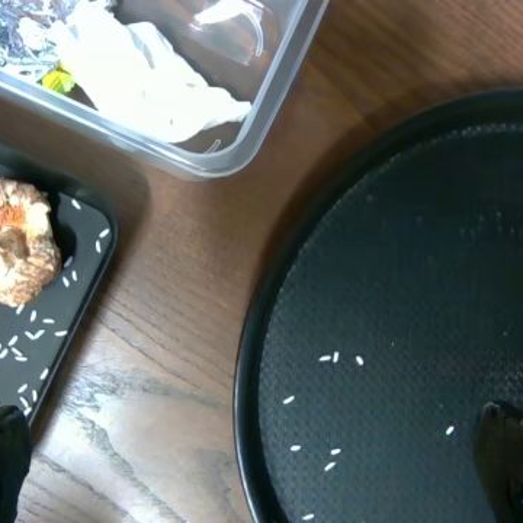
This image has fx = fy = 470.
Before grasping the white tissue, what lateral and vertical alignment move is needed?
54 millimeters to the left, then 44 millimeters up

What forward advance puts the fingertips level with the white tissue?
around 187 millimeters

